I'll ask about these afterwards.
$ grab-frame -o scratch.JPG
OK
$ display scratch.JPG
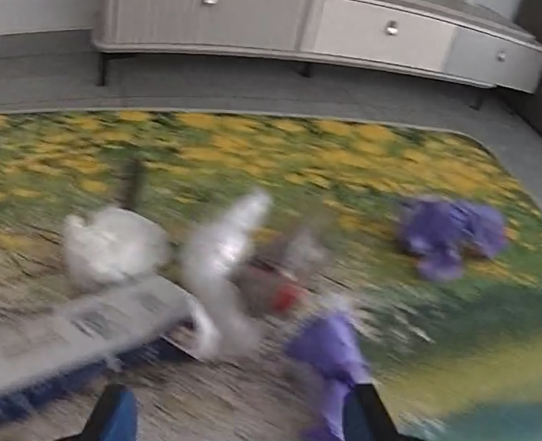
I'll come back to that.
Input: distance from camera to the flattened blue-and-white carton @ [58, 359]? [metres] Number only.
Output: 0.179
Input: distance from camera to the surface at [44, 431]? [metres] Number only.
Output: 0.188
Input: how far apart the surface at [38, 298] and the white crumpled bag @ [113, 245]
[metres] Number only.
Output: 0.053
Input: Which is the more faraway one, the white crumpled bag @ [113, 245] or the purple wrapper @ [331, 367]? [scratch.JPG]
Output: white crumpled bag
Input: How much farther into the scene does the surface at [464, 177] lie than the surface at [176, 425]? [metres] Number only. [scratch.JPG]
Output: 0.242
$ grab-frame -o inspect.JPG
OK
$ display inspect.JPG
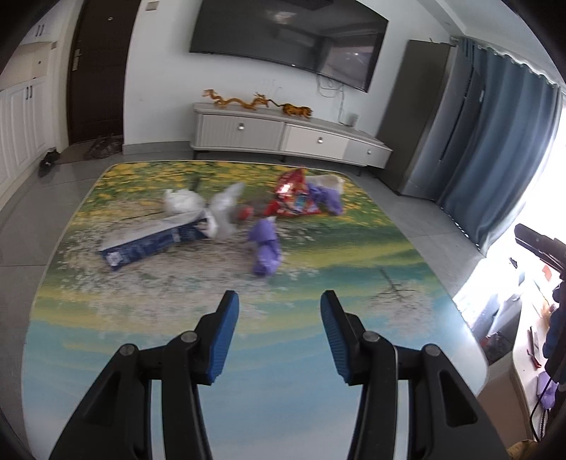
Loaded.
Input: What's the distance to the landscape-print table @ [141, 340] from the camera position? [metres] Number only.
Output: 0.151
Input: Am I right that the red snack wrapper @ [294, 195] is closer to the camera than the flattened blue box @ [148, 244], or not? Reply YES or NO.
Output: NO
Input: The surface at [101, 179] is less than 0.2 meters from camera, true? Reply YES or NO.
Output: NO
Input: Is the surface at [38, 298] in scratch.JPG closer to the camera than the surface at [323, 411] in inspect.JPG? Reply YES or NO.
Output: NO
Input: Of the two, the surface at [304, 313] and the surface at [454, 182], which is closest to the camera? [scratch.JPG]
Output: surface at [304, 313]
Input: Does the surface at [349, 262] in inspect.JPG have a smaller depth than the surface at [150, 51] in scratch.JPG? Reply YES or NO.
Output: YES
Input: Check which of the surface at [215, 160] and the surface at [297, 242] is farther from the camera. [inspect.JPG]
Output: surface at [215, 160]
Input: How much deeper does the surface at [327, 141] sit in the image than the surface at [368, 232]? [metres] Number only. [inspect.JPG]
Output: 1.250
